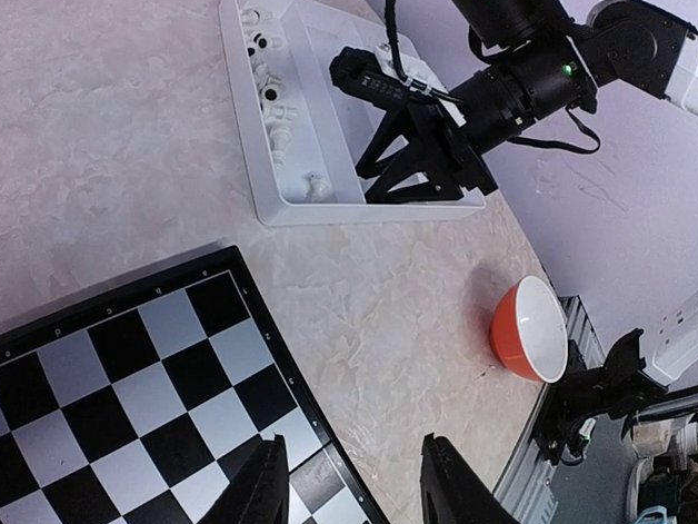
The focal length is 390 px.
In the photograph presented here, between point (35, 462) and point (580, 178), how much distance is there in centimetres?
69.3

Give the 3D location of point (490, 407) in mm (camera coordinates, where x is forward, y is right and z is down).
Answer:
(369, 146, 150)

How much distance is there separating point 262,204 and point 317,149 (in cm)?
9.2

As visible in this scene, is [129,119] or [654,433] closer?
[129,119]

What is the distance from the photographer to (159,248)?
23.1cm

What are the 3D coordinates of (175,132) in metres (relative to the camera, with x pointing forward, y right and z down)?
(0.264, -0.130, -0.096)

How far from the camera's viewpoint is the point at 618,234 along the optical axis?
0.524 meters

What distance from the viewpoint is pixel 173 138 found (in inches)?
10.32

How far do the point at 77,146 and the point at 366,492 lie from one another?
1.007ft

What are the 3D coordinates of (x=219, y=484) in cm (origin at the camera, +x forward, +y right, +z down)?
(18.6, -7.2, 12.3)

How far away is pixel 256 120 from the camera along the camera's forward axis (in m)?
0.270

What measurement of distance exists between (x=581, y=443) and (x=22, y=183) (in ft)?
2.244

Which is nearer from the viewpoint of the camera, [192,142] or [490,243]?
[192,142]

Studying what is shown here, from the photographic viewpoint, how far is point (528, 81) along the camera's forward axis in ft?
0.798

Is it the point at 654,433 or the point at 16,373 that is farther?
the point at 654,433

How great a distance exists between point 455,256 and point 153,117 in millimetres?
323

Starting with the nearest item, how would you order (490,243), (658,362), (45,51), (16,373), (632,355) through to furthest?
(16,373), (45,51), (658,362), (632,355), (490,243)

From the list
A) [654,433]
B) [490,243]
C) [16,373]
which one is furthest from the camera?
[654,433]

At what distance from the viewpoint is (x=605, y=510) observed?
0.464 m

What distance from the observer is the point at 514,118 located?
25.6cm

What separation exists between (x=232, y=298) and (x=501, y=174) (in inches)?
20.73

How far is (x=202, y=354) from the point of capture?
21.0 centimetres

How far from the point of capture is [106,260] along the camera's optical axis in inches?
8.14
